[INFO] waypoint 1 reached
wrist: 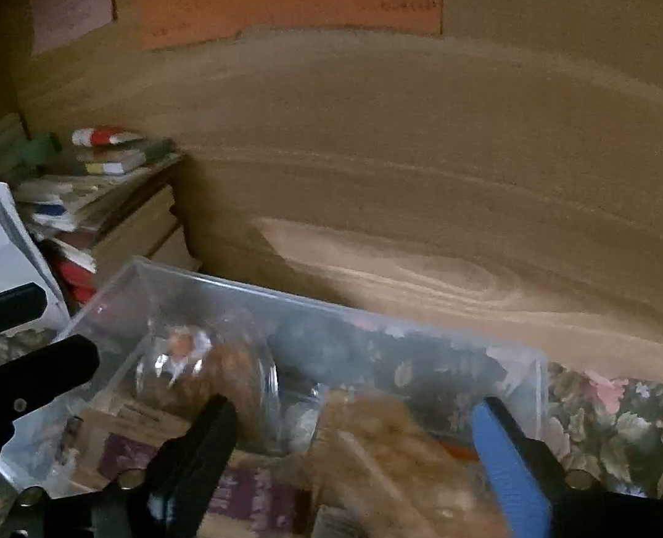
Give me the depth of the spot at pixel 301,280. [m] 0.301 m
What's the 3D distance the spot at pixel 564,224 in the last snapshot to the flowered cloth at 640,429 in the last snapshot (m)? 0.154 m
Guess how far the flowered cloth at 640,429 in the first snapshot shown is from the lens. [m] 0.177 m
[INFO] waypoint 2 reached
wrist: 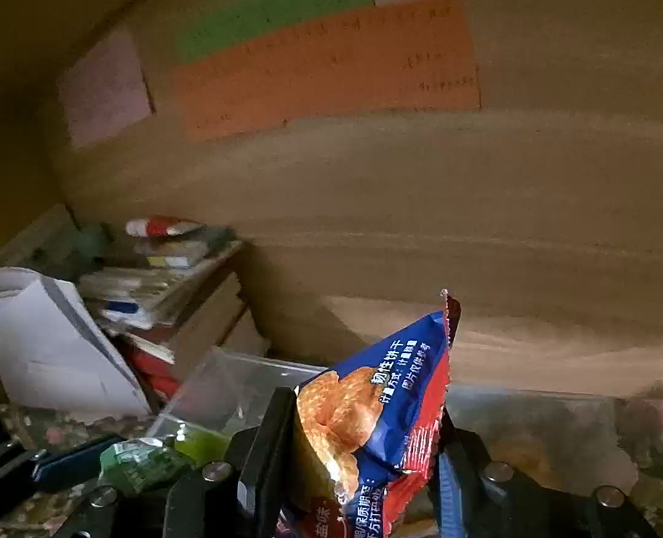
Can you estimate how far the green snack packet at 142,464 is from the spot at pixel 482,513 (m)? 0.132 m
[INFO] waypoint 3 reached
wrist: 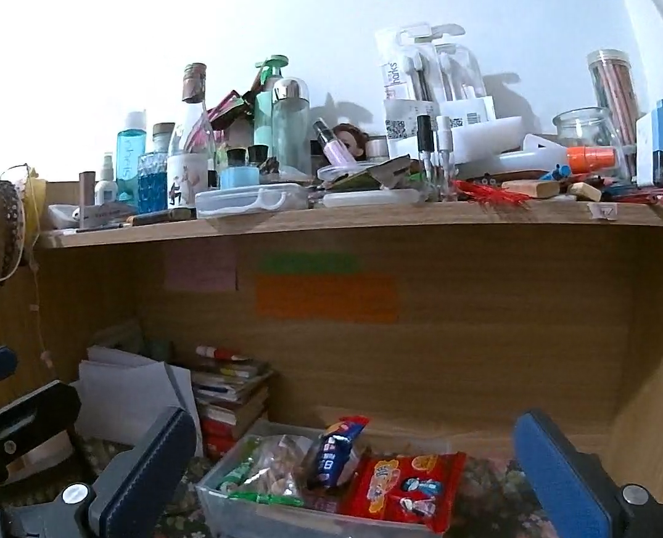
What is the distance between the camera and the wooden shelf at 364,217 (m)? 0.260 m
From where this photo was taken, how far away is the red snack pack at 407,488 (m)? 0.296 m
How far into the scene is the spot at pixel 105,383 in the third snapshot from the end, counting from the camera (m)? 0.207 m
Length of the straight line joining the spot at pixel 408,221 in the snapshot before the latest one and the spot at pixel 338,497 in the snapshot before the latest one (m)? 0.179 m
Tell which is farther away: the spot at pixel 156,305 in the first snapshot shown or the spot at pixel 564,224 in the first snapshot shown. the spot at pixel 156,305 in the first snapshot shown
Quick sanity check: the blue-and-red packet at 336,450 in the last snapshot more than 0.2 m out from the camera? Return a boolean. true
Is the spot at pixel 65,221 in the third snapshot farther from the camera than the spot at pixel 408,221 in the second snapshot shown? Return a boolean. true
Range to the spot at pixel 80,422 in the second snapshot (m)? 0.253 m
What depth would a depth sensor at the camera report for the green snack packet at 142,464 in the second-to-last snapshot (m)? 0.128 m
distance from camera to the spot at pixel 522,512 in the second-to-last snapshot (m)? 0.055 m
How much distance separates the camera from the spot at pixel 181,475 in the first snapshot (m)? 0.070 m
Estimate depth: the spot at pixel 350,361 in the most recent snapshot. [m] 0.513 m
